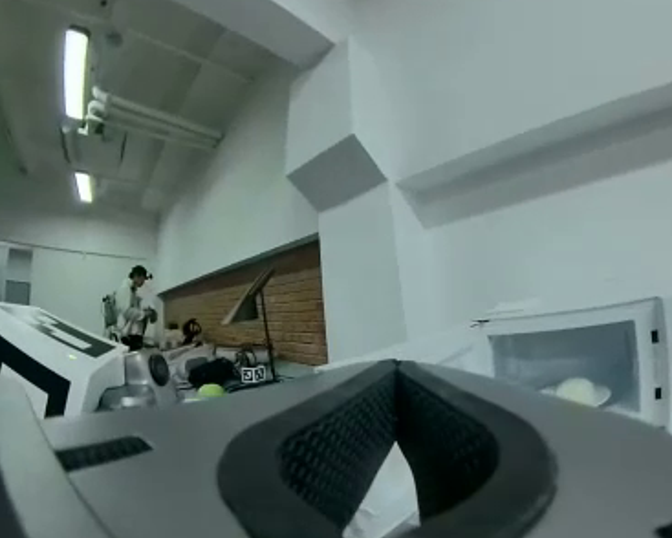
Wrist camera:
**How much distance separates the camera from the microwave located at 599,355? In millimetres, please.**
The microwave located at 599,355 sits about 378 mm away.

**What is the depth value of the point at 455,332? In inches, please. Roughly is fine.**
That's 19 in.

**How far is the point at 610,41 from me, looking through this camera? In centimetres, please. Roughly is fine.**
I'd estimate 35 cm.

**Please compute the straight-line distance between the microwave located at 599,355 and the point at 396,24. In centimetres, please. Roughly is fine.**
Roughly 143 cm in a straight line.

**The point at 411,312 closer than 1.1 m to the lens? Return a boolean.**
True

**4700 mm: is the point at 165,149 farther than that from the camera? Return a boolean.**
False

